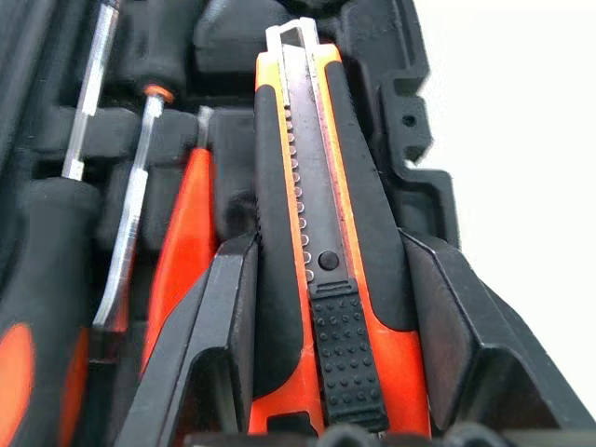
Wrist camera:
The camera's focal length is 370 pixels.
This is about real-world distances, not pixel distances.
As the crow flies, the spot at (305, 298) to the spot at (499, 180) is 9.5 centimetres.
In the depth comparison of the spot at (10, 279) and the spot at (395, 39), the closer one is the spot at (10, 279).
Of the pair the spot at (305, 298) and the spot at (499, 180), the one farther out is the spot at (499, 180).
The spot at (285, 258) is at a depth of 9.5 centimetres.
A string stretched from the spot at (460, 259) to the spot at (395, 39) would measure 9.2 centimetres.
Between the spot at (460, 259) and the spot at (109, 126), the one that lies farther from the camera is the spot at (109, 126).
